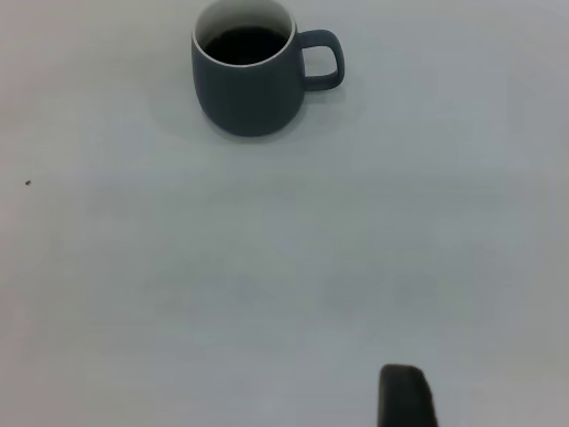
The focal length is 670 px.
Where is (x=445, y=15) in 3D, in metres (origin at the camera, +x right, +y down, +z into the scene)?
(0.156, -0.192, 0.656)

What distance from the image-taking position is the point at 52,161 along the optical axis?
22.48 inches

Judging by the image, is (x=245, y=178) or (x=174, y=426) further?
(x=245, y=178)

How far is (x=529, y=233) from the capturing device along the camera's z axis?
0.531m

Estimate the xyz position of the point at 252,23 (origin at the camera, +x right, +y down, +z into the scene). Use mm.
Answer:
(-27, -159, 565)

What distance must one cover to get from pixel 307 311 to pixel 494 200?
18.2 cm

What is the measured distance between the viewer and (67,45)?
2.099ft

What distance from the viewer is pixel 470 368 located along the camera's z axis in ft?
1.558

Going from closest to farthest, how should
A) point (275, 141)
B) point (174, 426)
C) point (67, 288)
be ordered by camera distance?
1. point (174, 426)
2. point (67, 288)
3. point (275, 141)

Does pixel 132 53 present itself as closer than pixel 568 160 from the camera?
No

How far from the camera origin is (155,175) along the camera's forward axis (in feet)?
1.847

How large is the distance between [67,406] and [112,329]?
6.1 cm

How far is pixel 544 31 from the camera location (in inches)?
25.37

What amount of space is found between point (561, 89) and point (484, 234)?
0.572ft

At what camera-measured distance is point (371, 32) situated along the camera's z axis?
646 mm

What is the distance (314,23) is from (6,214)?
331mm

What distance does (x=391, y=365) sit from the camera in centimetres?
47.6

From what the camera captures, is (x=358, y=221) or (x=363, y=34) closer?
(x=358, y=221)

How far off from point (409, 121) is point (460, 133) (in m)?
0.045

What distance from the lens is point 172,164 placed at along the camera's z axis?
569mm

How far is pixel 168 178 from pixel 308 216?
0.122 m

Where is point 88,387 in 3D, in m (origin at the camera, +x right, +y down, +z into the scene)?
(-0.137, 0.122, 0.471)

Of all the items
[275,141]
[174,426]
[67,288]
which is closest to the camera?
[174,426]
